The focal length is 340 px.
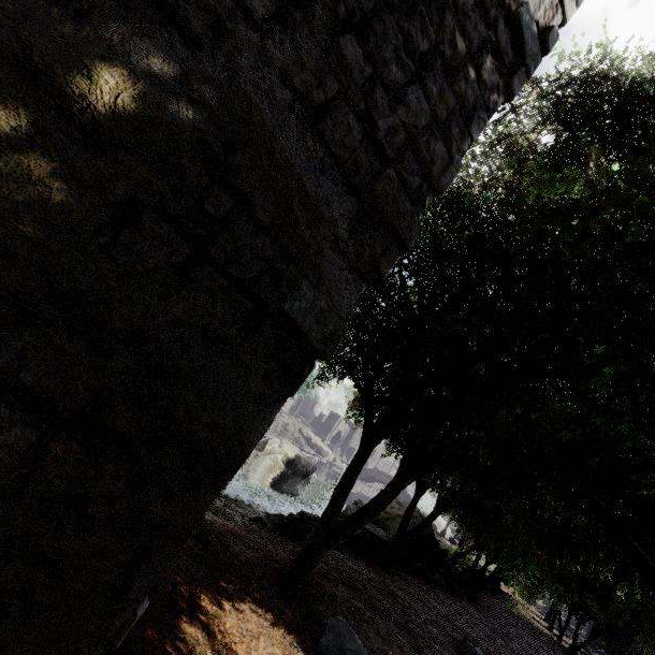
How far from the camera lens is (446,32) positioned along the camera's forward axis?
3.18 m

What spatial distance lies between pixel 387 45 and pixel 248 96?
4.64 ft

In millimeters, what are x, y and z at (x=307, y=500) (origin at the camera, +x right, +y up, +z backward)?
(-1729, -14911, -29503)

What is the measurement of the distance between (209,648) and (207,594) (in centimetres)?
107

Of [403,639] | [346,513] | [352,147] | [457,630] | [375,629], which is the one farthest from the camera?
[346,513]

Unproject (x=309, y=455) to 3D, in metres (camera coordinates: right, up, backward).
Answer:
(-2.75, -19.67, -52.58)

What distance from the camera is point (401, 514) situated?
23.6 meters

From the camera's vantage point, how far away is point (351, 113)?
2.69 m

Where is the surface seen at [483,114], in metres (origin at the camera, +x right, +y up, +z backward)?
(1.69, 2.31, -3.75)

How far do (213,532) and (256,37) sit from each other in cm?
897

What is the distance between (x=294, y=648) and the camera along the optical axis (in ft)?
18.9

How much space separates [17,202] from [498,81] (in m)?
4.54

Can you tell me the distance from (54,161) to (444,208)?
9506mm

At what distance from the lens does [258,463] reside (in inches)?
1012

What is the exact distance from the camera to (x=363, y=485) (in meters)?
65.5

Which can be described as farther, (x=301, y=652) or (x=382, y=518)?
(x=382, y=518)

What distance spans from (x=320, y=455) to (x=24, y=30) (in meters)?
59.0

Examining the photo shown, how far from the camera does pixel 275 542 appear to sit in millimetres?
9897

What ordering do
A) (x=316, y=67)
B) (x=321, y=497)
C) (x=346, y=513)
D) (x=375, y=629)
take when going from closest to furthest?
(x=316, y=67)
(x=375, y=629)
(x=346, y=513)
(x=321, y=497)

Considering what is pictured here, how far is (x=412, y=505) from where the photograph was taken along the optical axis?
630 inches

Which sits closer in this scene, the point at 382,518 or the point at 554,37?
the point at 554,37

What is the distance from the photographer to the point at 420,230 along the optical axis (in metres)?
3.37

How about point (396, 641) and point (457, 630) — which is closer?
point (396, 641)
